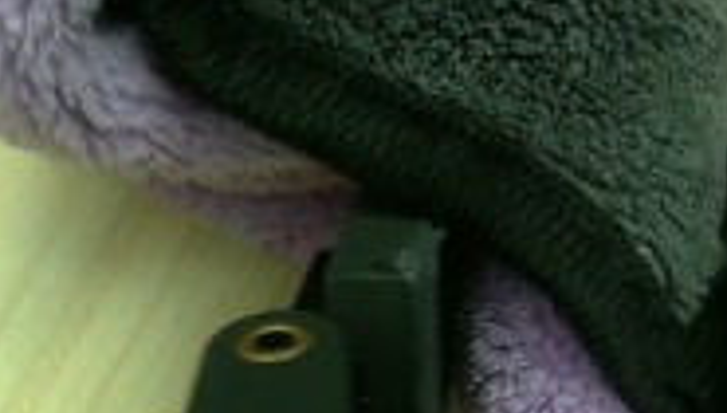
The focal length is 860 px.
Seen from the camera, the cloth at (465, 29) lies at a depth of 7.7 cm.
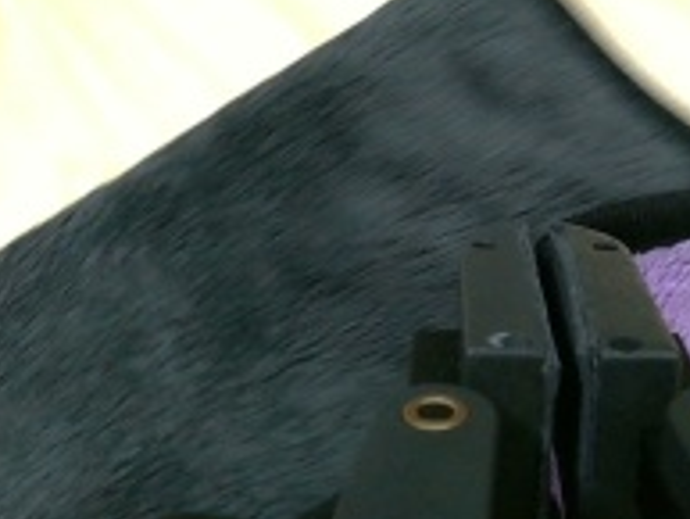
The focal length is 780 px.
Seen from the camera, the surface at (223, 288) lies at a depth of 16.9 cm.
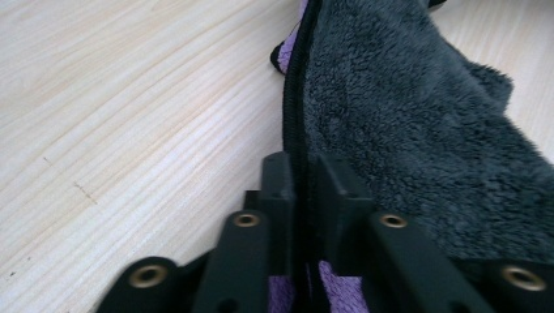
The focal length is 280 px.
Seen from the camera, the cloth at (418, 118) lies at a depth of 14.4 cm.
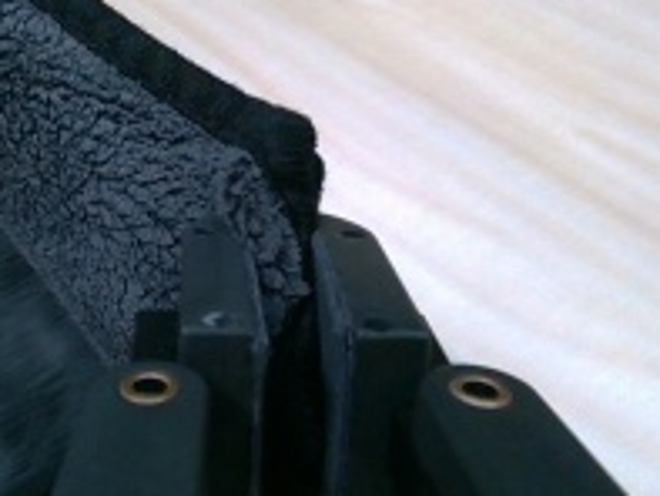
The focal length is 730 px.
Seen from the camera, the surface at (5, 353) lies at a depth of 17.7 cm.
